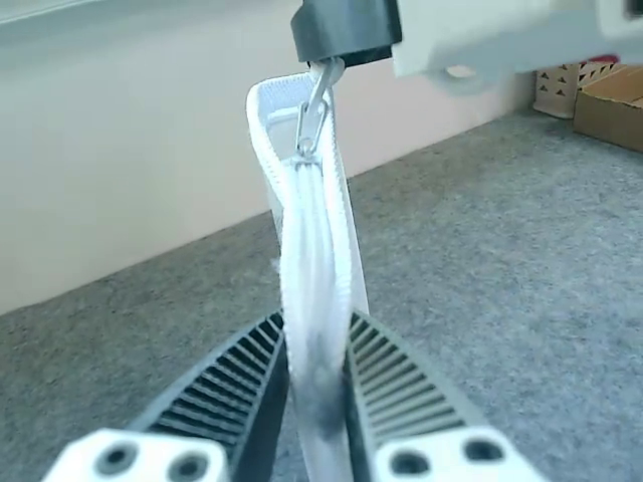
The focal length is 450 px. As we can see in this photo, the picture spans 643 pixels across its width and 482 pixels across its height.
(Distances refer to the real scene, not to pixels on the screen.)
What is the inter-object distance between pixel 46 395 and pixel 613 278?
17.47 inches

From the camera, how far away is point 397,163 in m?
0.547

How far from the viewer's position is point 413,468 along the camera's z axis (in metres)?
0.076

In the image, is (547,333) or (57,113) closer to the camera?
(547,333)

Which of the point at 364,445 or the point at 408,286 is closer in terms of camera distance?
the point at 364,445

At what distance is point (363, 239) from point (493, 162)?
0.191 meters

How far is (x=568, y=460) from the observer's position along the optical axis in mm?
250

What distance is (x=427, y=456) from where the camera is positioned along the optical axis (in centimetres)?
7.4

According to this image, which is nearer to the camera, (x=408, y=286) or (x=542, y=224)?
(x=408, y=286)

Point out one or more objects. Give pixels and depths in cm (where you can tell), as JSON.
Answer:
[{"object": "pouch", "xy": [316, 302], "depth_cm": 12.0}, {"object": "small basket", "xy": [569, 84], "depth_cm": 55.0}, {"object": "cardboard box", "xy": [614, 99]}]

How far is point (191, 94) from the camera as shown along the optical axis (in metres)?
0.425

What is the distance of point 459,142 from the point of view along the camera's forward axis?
563 millimetres

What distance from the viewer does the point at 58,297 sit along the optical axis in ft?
1.457

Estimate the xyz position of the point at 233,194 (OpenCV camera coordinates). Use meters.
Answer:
(-0.096, -0.053, 0.498)

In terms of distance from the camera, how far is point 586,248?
0.378 metres

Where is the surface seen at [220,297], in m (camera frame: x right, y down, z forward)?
(-0.090, 0.050, 0.406)

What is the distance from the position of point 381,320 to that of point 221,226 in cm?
23.5

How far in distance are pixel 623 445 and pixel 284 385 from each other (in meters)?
0.235
